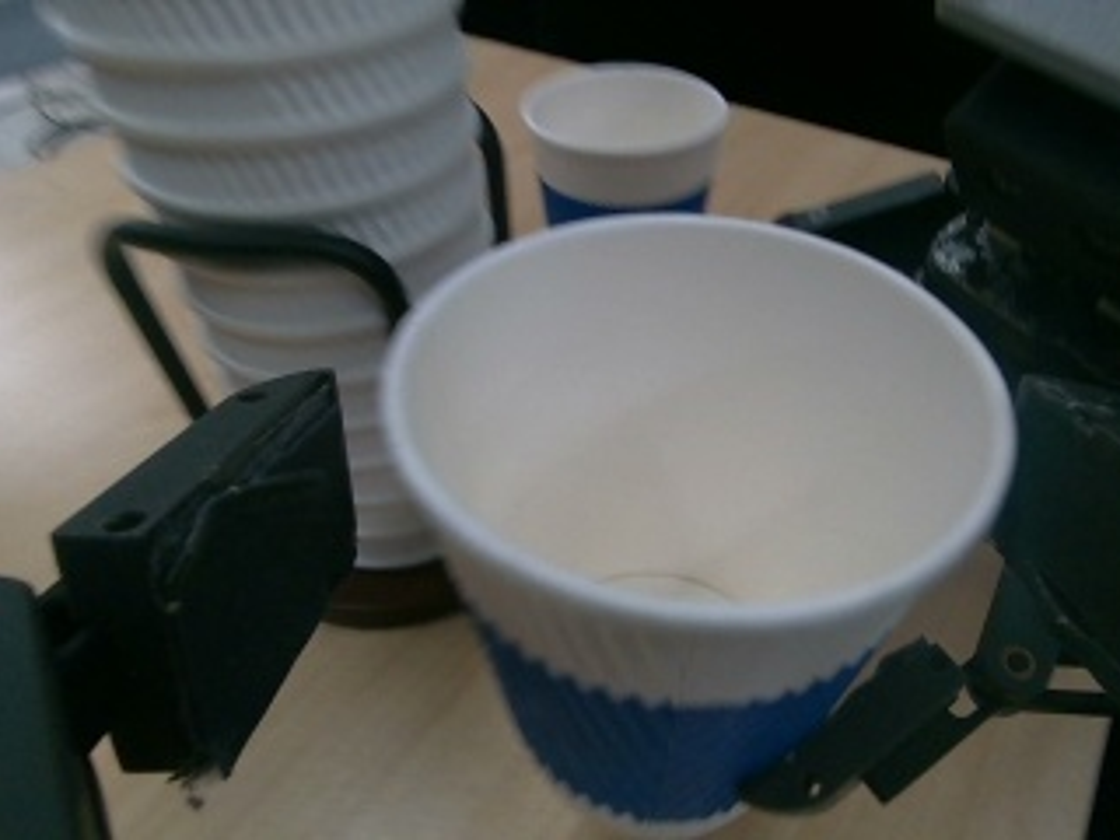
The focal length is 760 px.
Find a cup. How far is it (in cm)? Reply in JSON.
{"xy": [624, 120], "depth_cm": 32.2}
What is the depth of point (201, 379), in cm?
31.3
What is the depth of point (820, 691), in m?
0.101
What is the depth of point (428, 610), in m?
0.230
